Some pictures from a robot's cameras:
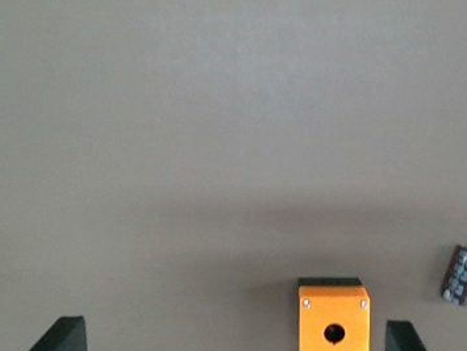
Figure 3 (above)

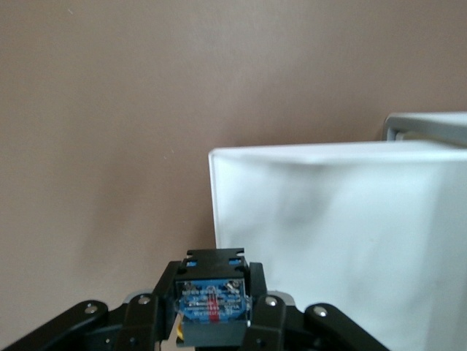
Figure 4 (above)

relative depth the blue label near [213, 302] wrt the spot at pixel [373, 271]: -14.0 cm
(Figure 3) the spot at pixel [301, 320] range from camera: 54.1 cm
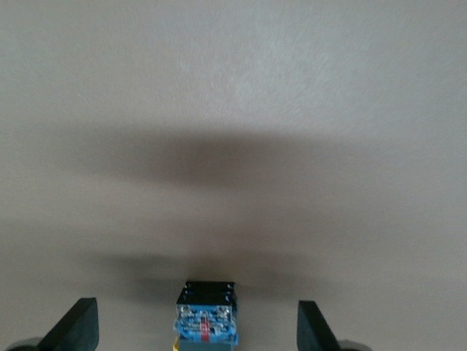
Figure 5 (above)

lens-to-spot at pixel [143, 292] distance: 22.5 cm
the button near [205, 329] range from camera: 19.3 cm
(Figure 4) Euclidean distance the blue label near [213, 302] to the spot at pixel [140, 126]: 23.1 cm
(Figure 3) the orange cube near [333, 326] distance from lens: 54.7 cm
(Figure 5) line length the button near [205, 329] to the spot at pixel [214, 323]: 0.6 cm
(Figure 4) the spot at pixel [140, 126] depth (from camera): 30.9 cm
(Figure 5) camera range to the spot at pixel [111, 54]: 19.9 cm
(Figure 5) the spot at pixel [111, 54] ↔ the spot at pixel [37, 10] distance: 5.0 cm
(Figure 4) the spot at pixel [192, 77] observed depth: 29.0 cm
